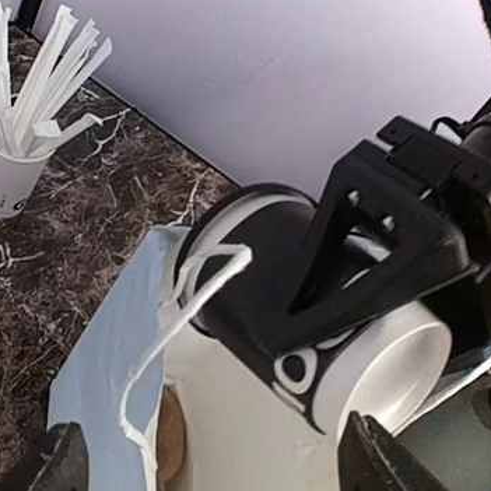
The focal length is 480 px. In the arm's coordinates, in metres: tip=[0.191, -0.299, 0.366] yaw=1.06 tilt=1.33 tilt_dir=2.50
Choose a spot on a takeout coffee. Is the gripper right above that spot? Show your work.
Takeout coffee: at (383, 364)
Going straight down, the gripper lands: below the image
Offset right in the image ≈ 0.074 m
Offset up in the image ≈ 0.042 m
Image right, in the arm's axes = (cos(yaw), sin(yaw)) = (cos(1.06), sin(1.06)) = (0.489, 0.872)
Image up, in the arm's axes = (-sin(yaw), cos(yaw)) = (-0.872, 0.489)
Move = offset right * image right + offset up * image up = 0.074 * (0.489, 0.872) + 0.042 * (-0.872, 0.489) = (0.000, 0.085) m
Target = tip + move = (0.191, -0.299) + (0.000, 0.085) = (0.191, -0.214) m
Length of the move = sqrt(0.000^2 + 0.085^2) = 0.085 m
Lined up (within 0.02 m)? 0.085 >= 0.02, so no
